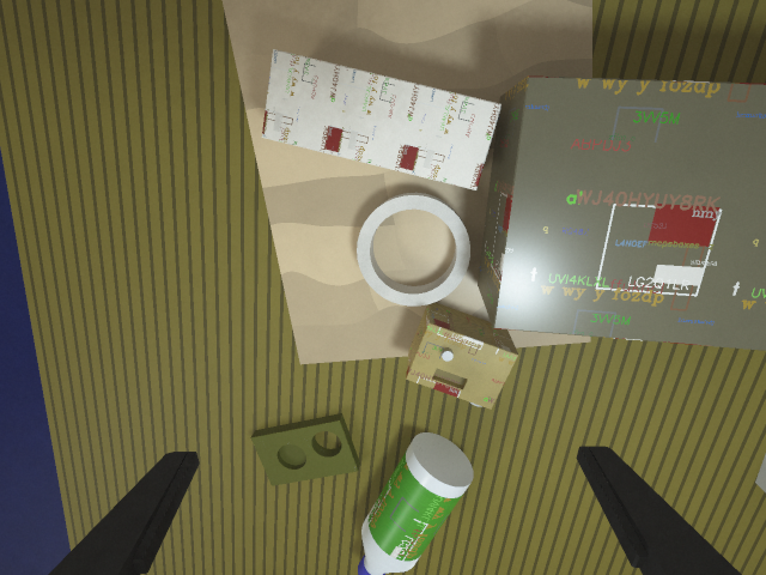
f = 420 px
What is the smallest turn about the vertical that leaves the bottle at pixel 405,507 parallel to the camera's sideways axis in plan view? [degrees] about 65 deg
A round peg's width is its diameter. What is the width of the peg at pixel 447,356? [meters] about 0.01 metres
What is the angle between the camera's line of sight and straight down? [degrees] about 19 deg
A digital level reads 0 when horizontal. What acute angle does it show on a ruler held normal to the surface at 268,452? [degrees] about 90 deg
